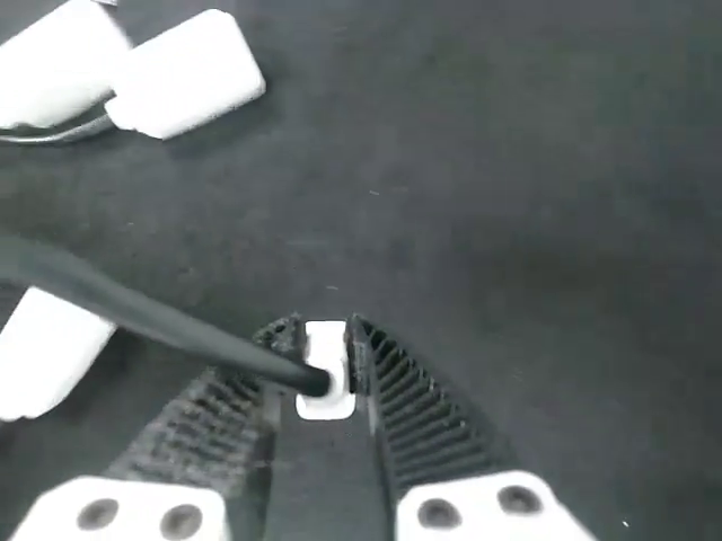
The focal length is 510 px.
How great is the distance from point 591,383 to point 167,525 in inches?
7.36

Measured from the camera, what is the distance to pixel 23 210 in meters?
0.21

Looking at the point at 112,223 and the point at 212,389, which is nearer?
the point at 212,389

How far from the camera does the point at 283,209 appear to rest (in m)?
0.21

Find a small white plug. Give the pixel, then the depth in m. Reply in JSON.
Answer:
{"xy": [325, 389], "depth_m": 0.120}

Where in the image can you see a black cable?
(135,310)

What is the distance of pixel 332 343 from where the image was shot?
0.13m

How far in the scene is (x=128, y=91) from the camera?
19.8cm

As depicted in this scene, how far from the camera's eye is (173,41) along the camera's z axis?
19.7 cm

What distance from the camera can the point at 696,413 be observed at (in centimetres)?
21.4

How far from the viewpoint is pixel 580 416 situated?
0.21m

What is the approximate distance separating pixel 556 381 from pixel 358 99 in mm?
144

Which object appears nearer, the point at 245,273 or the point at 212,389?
the point at 212,389

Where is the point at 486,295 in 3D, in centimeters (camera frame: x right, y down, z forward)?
(4.8, 1.0, 21.3)

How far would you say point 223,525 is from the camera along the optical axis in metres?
0.07

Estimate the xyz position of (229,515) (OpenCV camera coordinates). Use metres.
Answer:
(-0.021, 0.037, 0.076)

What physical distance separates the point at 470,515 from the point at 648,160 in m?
0.19
